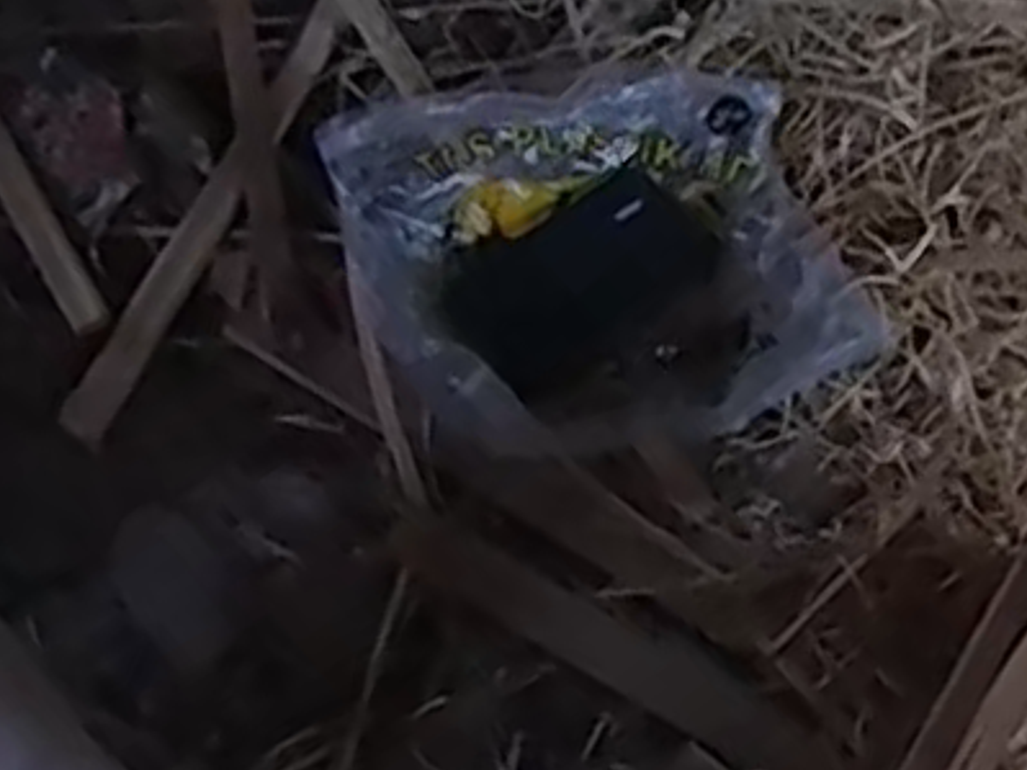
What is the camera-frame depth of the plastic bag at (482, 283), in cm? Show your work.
Edge pixels: (365, 297), (874, 301)
Physical span across the view ≈ 28.7 cm
Span in pixels = √((874 - 365)² + (301 - 297)²) = 509 px
Focal length ≈ 1440 px
Depth = focal length × physical span / span in pixels = 1440 × 28.7 / 509 = 81.2 cm
